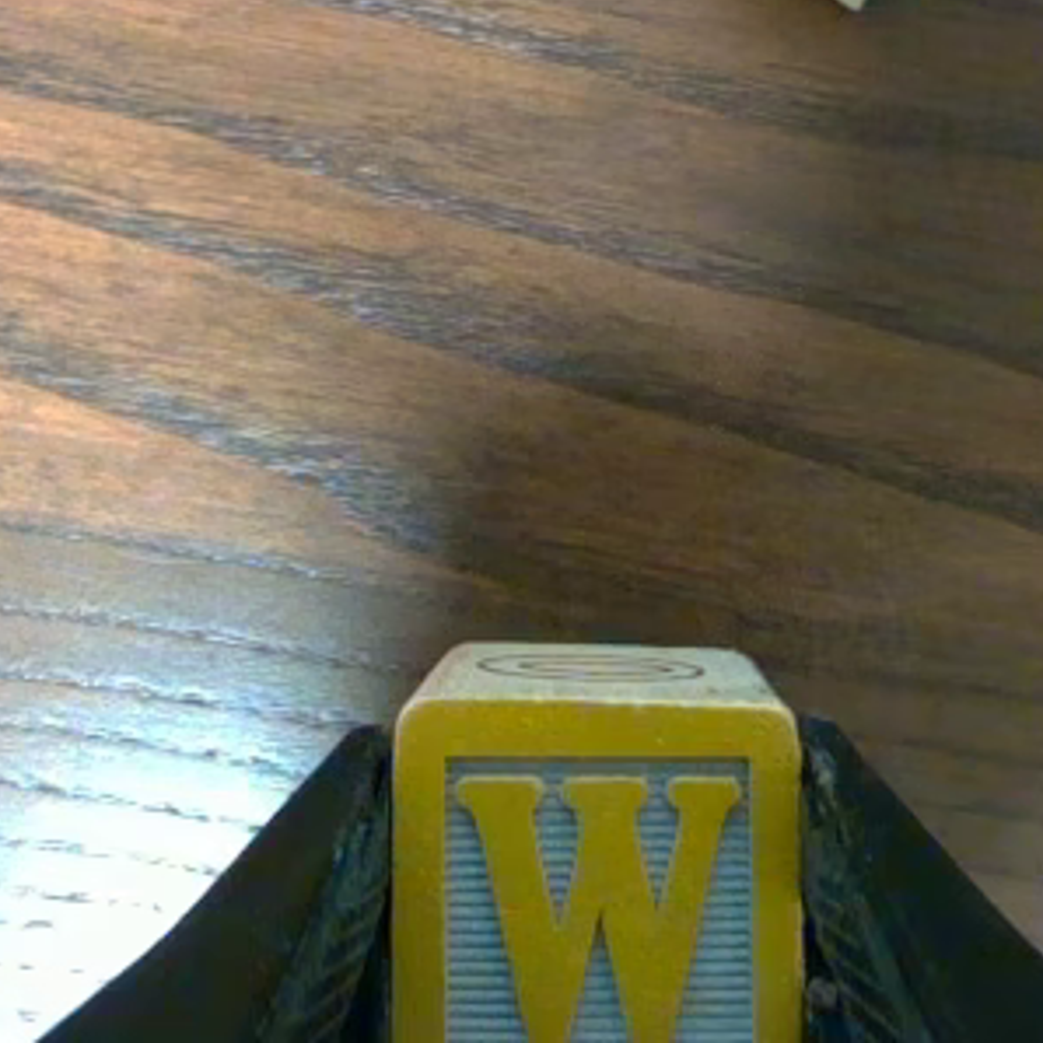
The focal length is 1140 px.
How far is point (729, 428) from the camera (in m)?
0.11
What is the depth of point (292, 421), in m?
0.11
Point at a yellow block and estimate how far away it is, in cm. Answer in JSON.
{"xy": [596, 890], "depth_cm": 8.0}
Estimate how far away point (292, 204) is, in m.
0.12
